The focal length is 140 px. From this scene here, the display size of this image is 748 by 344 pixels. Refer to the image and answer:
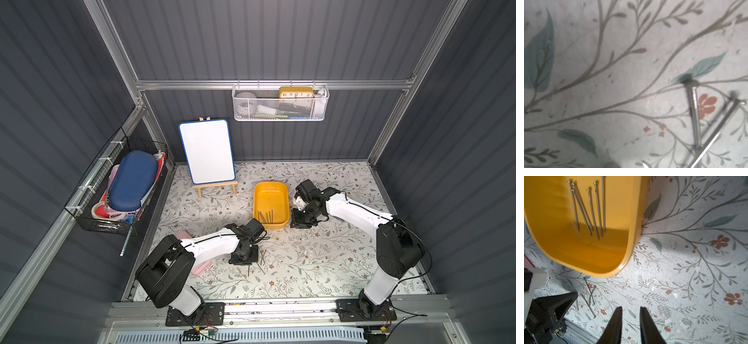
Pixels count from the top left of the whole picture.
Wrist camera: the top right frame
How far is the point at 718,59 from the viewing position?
81 mm

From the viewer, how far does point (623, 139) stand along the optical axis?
8.2 cm

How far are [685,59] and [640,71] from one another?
22mm

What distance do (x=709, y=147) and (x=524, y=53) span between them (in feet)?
0.384

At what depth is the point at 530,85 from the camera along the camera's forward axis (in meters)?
0.058

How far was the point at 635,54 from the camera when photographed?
68 millimetres

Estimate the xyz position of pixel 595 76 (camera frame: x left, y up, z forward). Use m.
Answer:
(0.019, 0.003, 0.066)

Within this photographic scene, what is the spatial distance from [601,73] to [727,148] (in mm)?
99

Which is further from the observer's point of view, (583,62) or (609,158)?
(609,158)

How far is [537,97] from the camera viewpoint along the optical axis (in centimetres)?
6.1

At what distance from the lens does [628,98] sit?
0.244ft

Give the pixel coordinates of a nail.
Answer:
[610,167]

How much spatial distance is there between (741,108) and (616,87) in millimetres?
77

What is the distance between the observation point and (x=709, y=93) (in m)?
0.087

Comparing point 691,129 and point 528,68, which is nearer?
point 528,68

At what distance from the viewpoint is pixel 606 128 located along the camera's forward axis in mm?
76

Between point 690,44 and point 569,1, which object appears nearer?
point 569,1

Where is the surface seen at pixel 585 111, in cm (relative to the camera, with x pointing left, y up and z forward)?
(2.6, -1.3, 7.0)
